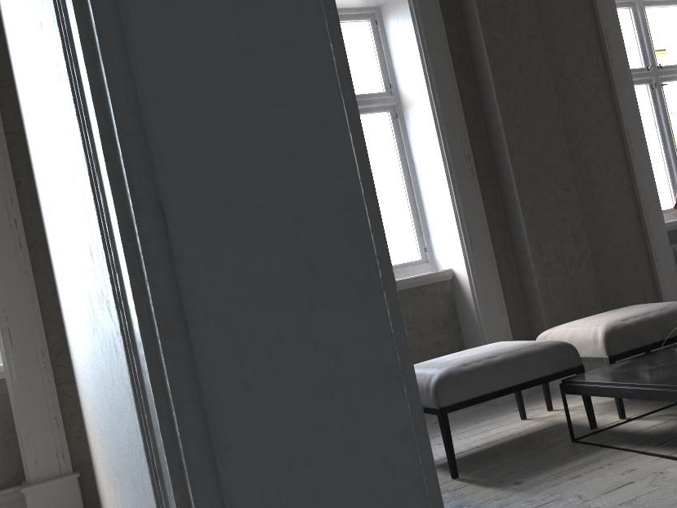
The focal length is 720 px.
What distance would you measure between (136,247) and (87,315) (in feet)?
3.74

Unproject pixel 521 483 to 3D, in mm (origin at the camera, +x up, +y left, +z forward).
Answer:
(-927, -740, 2893)

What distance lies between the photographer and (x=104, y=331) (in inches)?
50.2

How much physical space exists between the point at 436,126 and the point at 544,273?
1158mm

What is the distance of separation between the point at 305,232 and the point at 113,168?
166 millimetres

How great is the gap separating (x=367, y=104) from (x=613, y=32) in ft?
6.38

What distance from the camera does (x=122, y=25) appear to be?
1.92ft

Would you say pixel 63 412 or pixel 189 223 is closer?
pixel 189 223

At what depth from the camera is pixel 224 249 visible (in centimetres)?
57

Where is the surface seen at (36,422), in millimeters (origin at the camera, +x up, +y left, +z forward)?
(-819, 1466, 3531)

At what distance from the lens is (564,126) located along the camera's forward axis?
5012 millimetres

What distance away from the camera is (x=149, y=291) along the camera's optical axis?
1.88 ft

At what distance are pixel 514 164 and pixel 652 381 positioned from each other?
2008 mm

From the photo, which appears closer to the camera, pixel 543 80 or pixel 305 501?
pixel 305 501

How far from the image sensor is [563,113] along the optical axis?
502 centimetres

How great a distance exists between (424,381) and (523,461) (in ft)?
1.83

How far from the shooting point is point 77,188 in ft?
4.13

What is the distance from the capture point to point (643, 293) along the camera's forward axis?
509 centimetres

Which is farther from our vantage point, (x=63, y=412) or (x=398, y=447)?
(x=63, y=412)

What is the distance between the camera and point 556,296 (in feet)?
15.0

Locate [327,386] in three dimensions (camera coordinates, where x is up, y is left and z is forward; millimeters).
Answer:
(-109, 9, 592)

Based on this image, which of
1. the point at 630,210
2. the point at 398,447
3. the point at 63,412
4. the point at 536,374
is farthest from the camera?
the point at 630,210

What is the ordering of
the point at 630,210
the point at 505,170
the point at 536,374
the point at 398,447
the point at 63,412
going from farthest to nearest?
the point at 630,210, the point at 505,170, the point at 63,412, the point at 536,374, the point at 398,447
